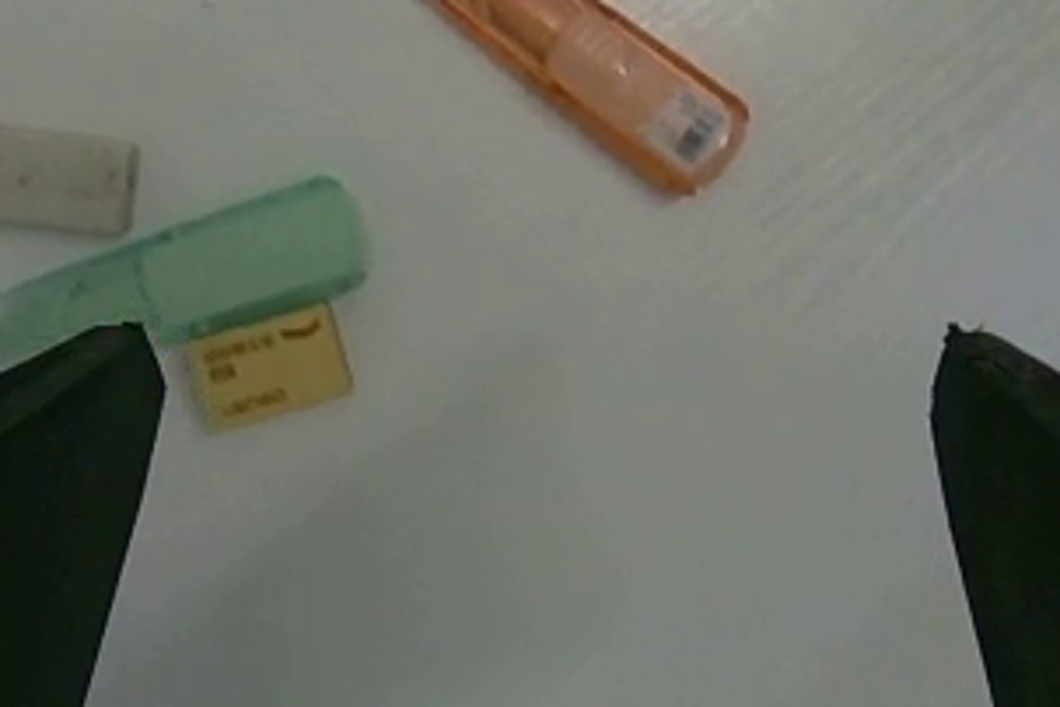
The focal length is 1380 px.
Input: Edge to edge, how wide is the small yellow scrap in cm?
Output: 2.1
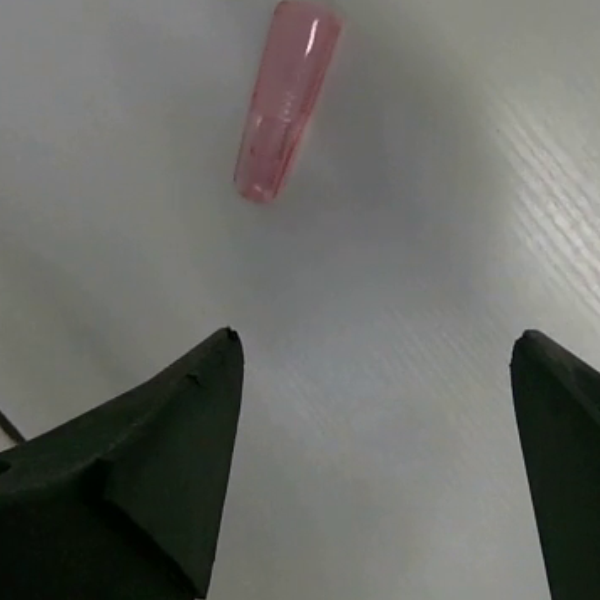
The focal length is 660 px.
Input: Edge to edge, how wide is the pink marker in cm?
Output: 2.6
